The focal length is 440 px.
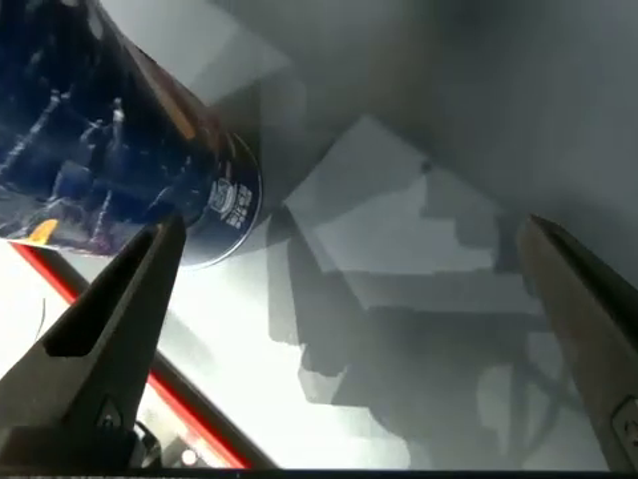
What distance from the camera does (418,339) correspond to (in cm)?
18.8

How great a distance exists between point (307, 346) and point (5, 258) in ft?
0.529

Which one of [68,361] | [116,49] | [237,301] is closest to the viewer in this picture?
[68,361]

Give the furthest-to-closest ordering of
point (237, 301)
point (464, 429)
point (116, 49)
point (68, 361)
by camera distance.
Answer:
point (237, 301)
point (464, 429)
point (116, 49)
point (68, 361)

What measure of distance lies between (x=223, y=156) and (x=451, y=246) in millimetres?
106

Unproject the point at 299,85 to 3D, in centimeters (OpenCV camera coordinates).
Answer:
(-1.0, -7.7, 21.9)

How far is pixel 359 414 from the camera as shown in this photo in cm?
18.6

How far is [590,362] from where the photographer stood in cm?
8.9

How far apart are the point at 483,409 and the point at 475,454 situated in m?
0.018

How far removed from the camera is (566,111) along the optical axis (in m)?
0.198

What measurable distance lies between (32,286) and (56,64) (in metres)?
0.177

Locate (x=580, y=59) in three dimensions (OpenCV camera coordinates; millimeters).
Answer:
(123, -84, 200)

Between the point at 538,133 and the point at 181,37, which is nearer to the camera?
the point at 538,133

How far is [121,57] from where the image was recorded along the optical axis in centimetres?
9.8

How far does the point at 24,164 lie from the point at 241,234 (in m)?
0.118

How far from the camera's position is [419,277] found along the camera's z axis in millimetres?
193

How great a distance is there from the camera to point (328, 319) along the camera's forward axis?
7.68 inches

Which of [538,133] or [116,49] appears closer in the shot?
[116,49]

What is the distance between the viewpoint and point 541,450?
0.567ft

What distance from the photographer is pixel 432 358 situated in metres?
0.186

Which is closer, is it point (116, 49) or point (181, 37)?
point (116, 49)

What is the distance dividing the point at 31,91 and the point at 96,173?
25mm

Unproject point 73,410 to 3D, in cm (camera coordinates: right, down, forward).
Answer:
(-3.8, 2.6, 6.7)
